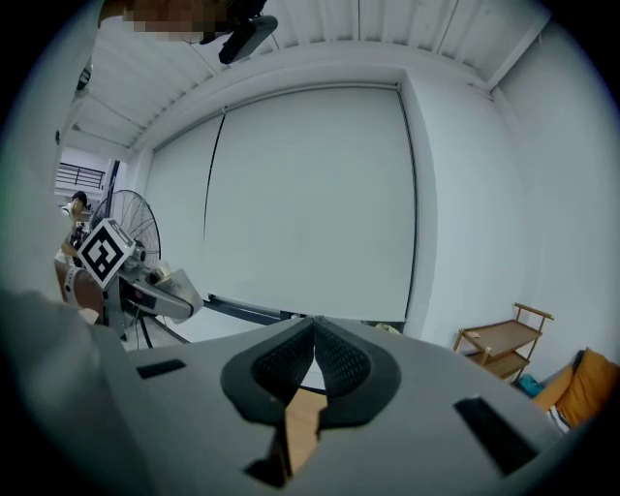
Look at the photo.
Looking at this photo, what's the depth of the surface at (276,317)?
About 126.9 centimetres.
farther from camera: the surface at (285,246) or the surface at (231,313)?
The surface at (231,313).
Which is closer to where the photo was taken from, the surface at (252,191) or the surface at (387,236)?
The surface at (387,236).
Q: distance between the surface at (276,317) and the surface at (285,246)?
About 71.3 centimetres.
Report the depth value at the surface at (268,113).
About 104.8 centimetres.
Let me check the distance from the surface at (387,236) to the surface at (333,296).
About 54.6 centimetres.
